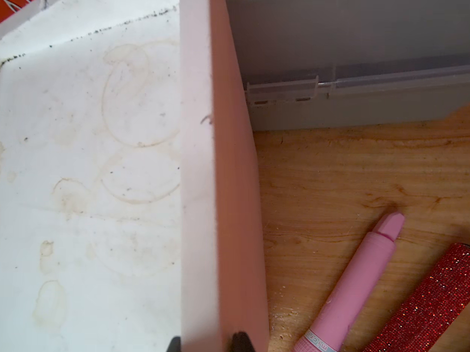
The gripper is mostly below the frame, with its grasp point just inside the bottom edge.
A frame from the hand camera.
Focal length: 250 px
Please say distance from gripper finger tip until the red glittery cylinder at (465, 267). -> 31.1 cm
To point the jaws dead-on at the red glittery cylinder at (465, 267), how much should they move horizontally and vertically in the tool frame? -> right by 26.2 cm, down by 8.3 cm
